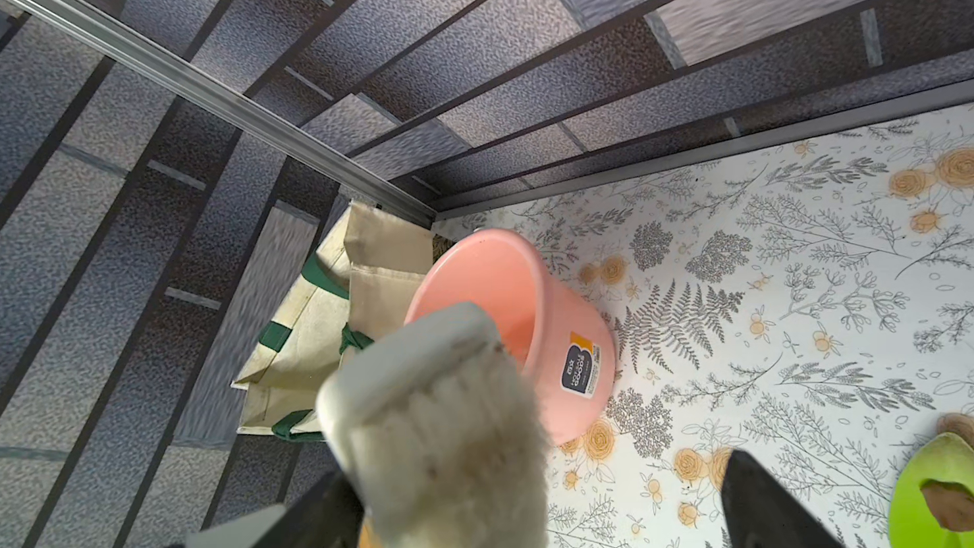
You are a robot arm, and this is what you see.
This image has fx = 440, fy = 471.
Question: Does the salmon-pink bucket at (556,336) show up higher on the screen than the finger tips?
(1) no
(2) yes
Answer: 2

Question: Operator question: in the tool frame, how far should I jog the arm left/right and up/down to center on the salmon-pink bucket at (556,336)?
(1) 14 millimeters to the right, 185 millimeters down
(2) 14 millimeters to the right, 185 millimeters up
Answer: 1

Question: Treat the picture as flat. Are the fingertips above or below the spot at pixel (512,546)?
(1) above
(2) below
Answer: 1

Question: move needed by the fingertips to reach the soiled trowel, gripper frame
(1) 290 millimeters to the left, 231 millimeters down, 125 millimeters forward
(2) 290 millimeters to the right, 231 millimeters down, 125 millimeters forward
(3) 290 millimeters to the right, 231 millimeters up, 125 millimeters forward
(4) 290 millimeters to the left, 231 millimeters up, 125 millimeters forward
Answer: 2

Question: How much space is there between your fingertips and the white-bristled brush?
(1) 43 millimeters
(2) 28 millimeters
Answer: 2

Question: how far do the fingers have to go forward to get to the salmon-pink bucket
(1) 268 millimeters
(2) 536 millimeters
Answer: 1

